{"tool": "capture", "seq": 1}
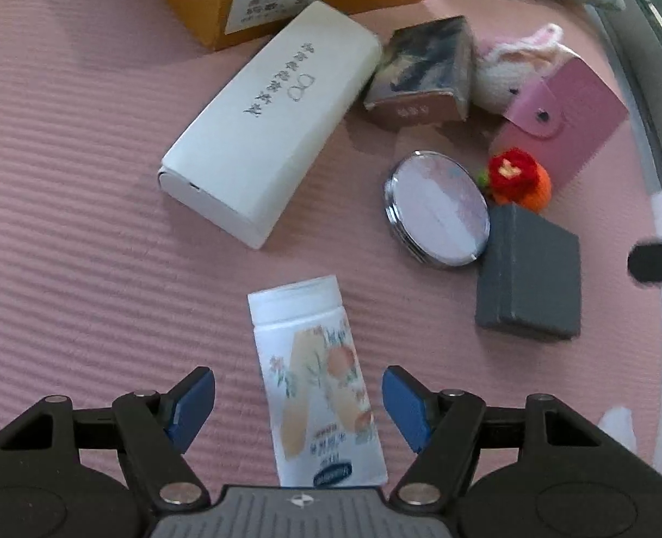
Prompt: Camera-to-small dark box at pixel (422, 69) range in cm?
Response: 21.9

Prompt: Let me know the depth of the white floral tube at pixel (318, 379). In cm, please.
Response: 17.9

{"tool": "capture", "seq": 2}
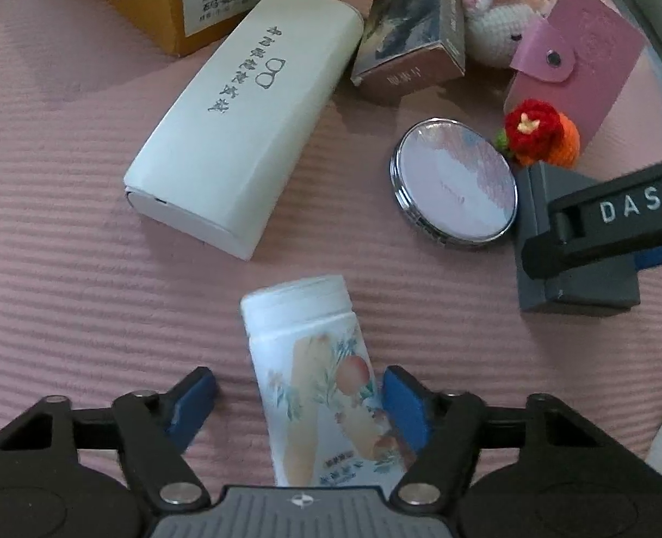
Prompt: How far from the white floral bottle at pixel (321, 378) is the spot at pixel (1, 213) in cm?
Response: 16.8

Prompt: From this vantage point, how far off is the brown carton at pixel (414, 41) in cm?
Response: 17.6

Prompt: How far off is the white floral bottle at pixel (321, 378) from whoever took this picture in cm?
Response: 13.7

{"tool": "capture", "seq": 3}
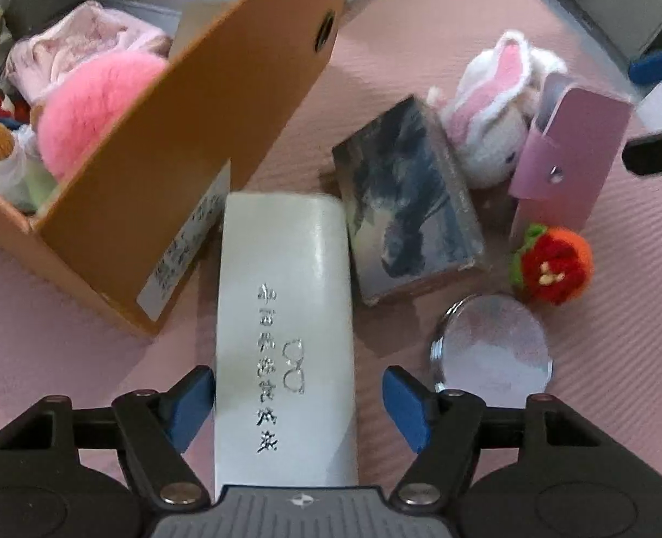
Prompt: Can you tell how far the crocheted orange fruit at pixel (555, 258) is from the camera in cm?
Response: 18.5

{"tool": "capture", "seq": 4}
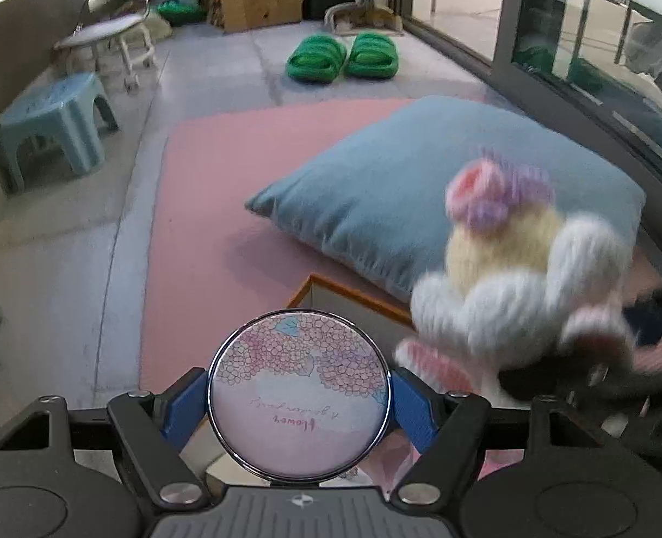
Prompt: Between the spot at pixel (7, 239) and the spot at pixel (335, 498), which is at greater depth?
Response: spot at pixel (7, 239)

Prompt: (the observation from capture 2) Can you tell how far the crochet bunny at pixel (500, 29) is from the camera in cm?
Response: 19.7

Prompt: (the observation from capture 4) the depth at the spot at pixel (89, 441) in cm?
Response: 8.1

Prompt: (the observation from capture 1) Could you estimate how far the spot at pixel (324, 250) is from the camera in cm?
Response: 20.8

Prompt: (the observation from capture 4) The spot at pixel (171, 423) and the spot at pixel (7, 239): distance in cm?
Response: 58.9

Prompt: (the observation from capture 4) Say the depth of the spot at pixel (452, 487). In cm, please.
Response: 6.2

